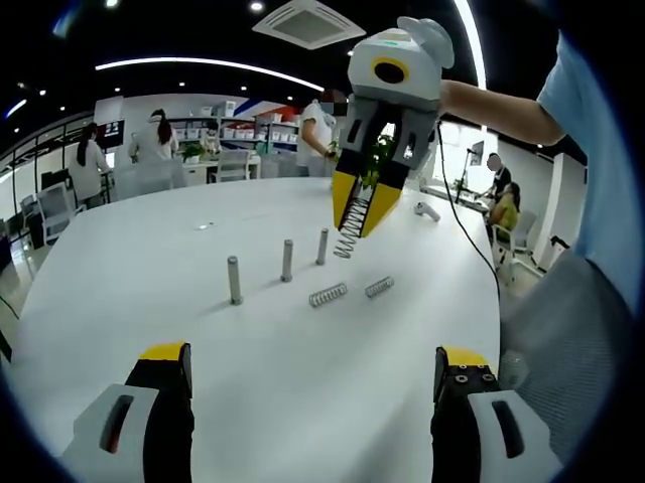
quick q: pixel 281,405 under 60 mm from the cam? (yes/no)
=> no
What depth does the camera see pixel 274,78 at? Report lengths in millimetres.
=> 4189
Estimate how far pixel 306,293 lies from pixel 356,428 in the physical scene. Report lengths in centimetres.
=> 17.9
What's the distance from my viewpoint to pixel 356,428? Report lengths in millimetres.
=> 118
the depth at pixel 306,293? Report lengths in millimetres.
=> 273
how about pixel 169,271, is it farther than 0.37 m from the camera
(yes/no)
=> no
